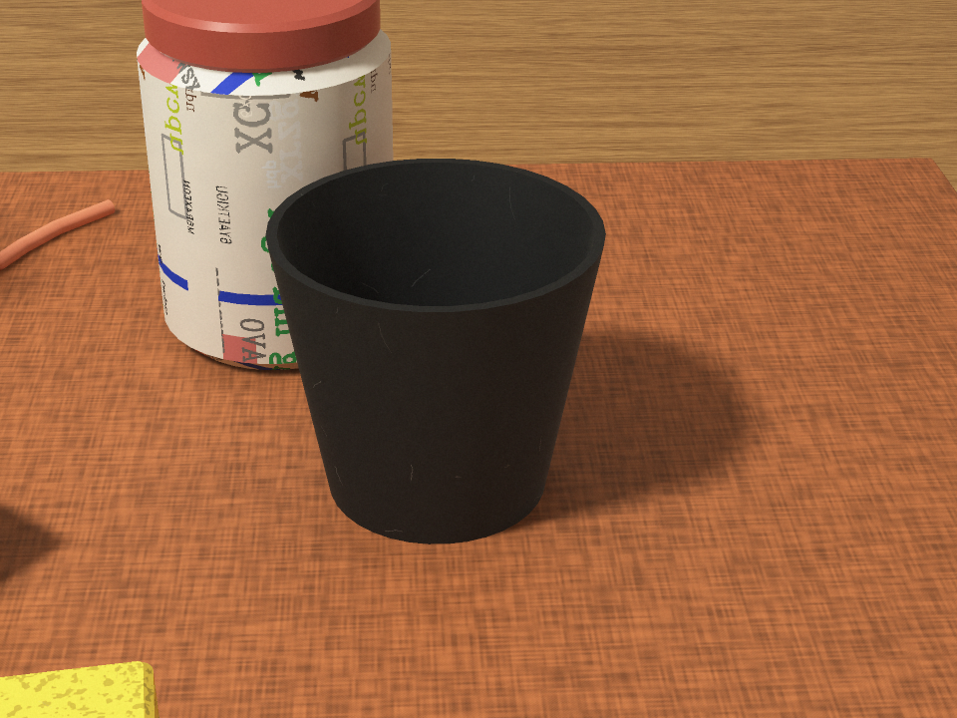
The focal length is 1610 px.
Question: How far from the camera would you say the jar near 249,148 is, in millimeters? Tell me briefly.
Answer: About 480 millimetres from the camera.

Question: What distance is point 521,43 from the camera at, in millimeters? Tell me briefly.
Answer: I'd estimate 2682 millimetres.

Question: If you measured from the camera, how much farther would point 318,281 be than point 147,712, in millimeters? Tell me briefly.
Answer: 123 millimetres, approximately.

